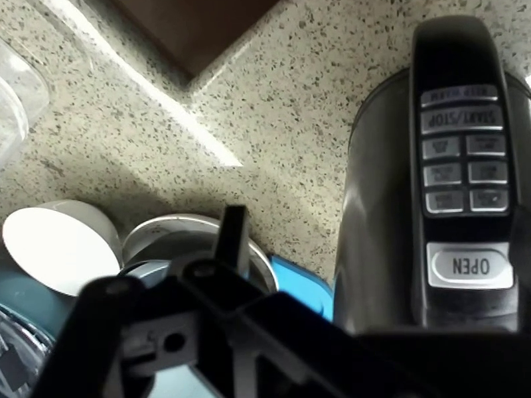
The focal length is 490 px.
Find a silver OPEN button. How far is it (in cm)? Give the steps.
Location: (471, 266)
Edges: (470, 245), (470, 289)
Span in the image = 289 - 245 = 44 px
True span: about 1.7 cm
Distance from the camera = focal length * true span / span in the image = 490 * 1.7 / 44 = 18.9 cm
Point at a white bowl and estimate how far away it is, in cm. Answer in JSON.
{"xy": [61, 247], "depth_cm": 49.7}
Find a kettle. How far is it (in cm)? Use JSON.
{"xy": [375, 202], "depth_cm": 28.5}
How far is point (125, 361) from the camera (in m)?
0.10
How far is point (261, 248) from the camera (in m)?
0.52
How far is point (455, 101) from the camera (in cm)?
18.7
